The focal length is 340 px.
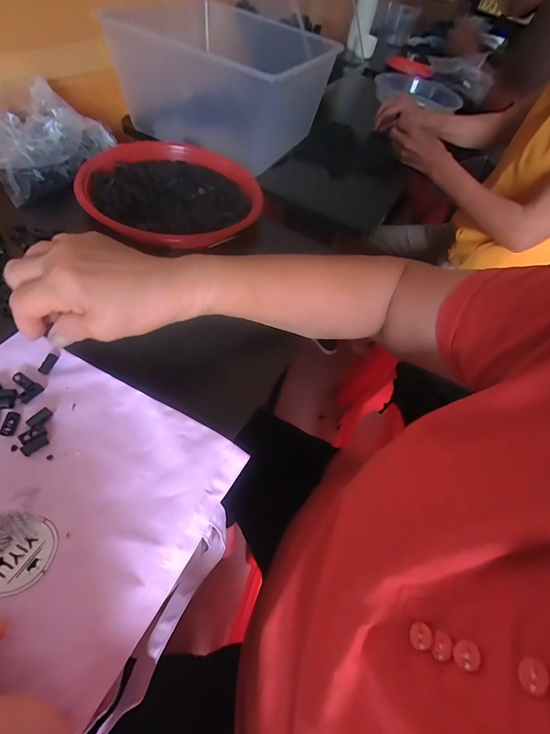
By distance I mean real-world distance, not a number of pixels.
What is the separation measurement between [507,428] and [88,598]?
0.283 meters

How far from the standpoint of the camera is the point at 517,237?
62.2 cm

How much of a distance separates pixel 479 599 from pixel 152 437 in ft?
0.790

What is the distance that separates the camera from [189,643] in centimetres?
86.9

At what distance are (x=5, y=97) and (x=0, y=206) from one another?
16.4 cm

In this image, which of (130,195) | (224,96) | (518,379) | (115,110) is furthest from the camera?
(115,110)

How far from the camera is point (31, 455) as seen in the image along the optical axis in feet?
0.854

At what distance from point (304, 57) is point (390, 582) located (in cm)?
80.2

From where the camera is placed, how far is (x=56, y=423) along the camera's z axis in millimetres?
278

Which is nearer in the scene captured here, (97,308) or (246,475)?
(97,308)

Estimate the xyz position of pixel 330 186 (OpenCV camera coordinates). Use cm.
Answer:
(10.8, -35.3, 66.7)

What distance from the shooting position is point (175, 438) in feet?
0.931

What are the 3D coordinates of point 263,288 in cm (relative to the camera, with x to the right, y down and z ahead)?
(-1.0, -6.9, 29.6)

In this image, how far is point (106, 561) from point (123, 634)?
0.045 metres

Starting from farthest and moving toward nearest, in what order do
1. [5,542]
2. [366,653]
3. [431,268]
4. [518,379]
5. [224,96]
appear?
[224,96]
[431,268]
[5,542]
[518,379]
[366,653]

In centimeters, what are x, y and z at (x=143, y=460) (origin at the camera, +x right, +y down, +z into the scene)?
(-10.6, 7.5, 27.5)

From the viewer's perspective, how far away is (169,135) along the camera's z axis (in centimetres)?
67.5

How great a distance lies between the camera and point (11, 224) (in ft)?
1.313

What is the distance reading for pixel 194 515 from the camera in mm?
258

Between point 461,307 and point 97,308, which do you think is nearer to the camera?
point 97,308

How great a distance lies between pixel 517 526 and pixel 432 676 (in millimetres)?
82

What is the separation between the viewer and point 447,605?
0.590 ft
